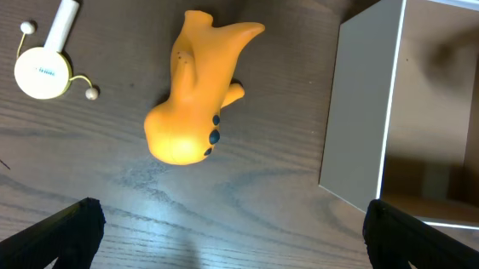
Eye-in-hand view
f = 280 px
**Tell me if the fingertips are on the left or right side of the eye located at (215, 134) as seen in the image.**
Right

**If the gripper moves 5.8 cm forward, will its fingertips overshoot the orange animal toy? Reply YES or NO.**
NO

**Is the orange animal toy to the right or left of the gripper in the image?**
Left

